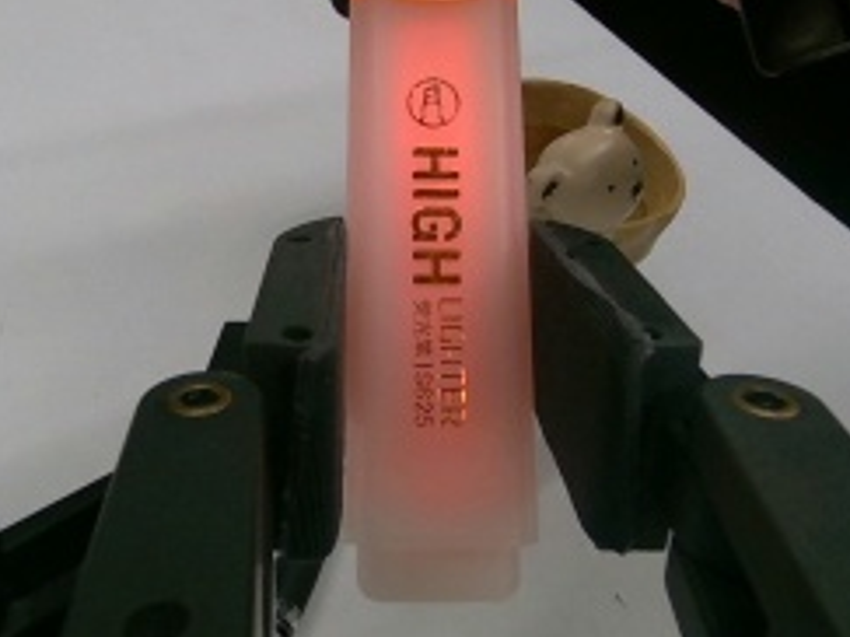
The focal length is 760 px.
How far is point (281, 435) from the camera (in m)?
0.075
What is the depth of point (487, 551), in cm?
8.9
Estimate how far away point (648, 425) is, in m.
0.076
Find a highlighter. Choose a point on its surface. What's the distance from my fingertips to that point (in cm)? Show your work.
Where the fingertips would meet: pixel (453, 323), depth ≈ 11.2 cm
Highlighter: pixel (438, 295), depth ≈ 9.2 cm
Ahead = object depth − fingertip depth = 9.2 − 11.2 = -2.0 cm
Right of the fingertips ≈ -0.4 cm
Down from the fingertips ≈ -0.5 cm
Straight-line distance = √(ahead² + right² + down²) = √((-2.0)² + (-0.4)² + (-0.5)²) = 2.1 cm
